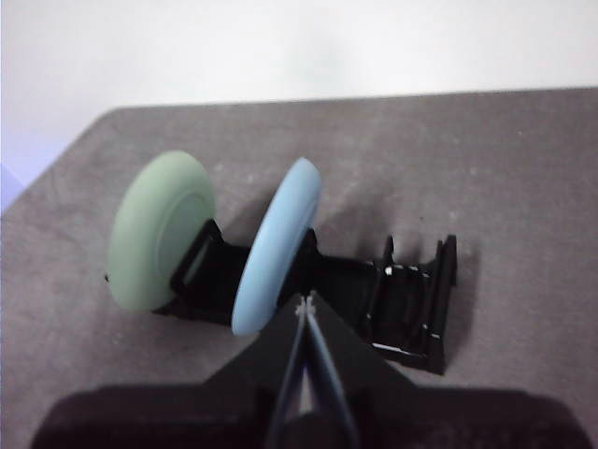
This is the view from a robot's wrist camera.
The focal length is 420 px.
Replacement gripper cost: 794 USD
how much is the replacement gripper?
The replacement gripper costs 794 USD.
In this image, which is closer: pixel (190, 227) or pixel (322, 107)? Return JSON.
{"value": "pixel (190, 227)"}
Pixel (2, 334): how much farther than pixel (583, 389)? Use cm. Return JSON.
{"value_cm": 22.5}
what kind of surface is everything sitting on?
It's a flat, dull grey-brown surface with a pale wall or backdrop behind it.
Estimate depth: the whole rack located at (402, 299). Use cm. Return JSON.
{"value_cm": 48.4}
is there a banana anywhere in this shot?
No, there's no banana in view.
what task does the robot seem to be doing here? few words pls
Loading or unloading a dish rack
